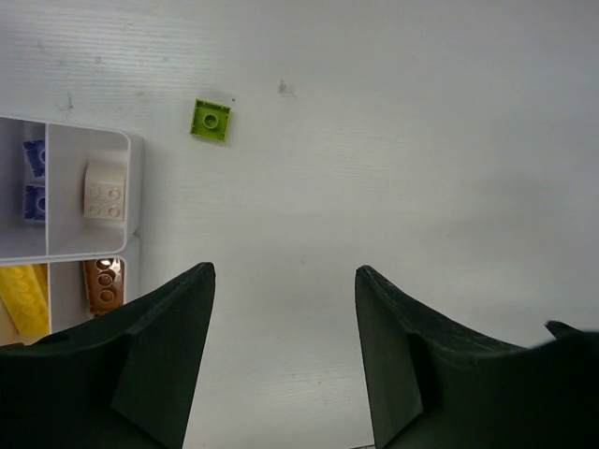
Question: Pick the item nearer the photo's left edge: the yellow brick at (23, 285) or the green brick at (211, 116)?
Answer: The yellow brick

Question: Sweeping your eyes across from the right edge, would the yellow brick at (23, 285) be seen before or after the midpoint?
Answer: After

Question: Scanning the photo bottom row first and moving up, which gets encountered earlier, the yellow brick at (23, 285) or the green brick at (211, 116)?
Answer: The yellow brick

